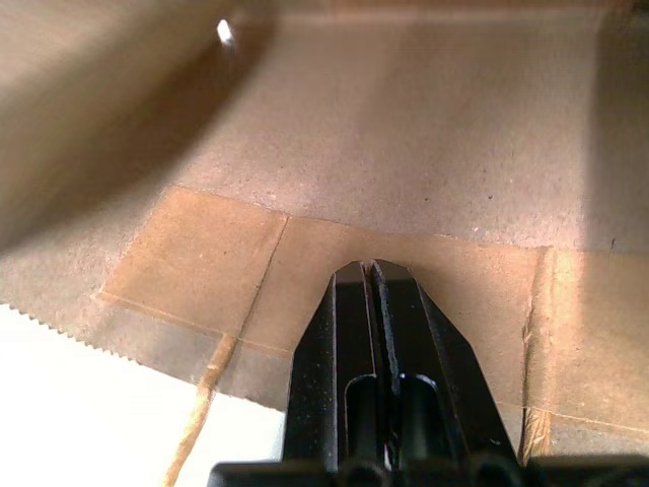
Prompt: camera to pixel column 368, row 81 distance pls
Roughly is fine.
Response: 15 centimeters

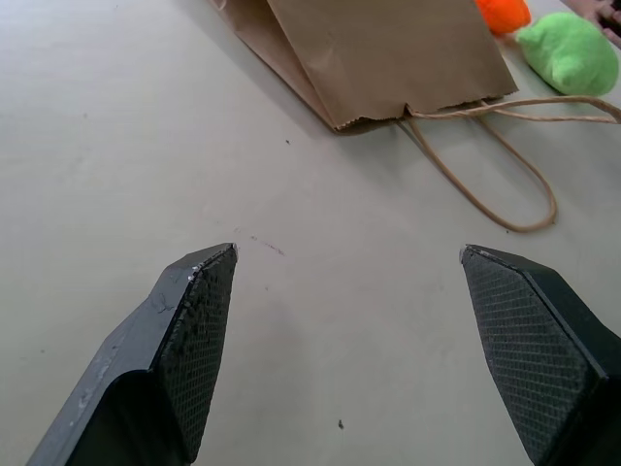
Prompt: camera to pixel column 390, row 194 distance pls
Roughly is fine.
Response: 19 centimeters

